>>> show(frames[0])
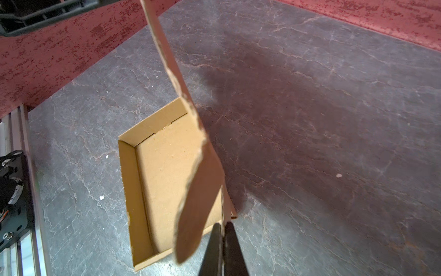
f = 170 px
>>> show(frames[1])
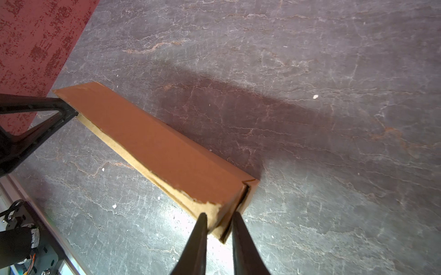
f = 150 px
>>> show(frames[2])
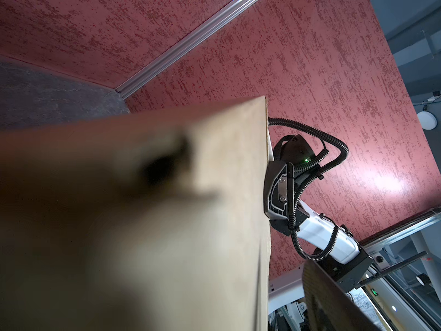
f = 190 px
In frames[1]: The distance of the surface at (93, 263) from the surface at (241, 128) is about 36.1 centimetres.
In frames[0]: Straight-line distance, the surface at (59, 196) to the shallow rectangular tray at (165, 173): 24.5 centimetres.
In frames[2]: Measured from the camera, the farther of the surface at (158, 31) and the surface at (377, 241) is the surface at (377, 241).
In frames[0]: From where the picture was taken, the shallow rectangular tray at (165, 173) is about 27.7 centimetres away.
